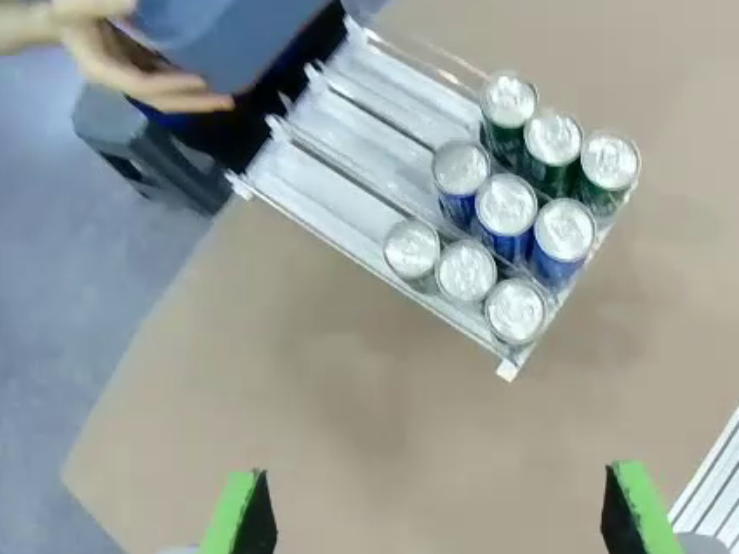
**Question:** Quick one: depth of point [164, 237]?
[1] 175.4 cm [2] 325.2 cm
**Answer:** 1

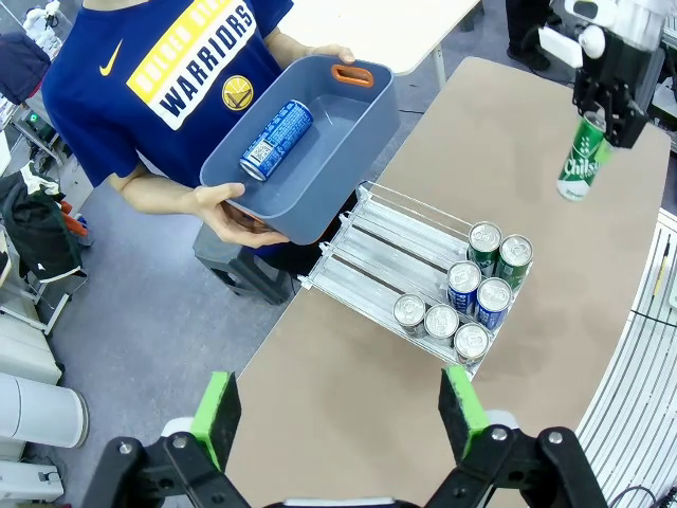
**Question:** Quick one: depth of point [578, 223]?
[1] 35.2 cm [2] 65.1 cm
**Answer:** 2

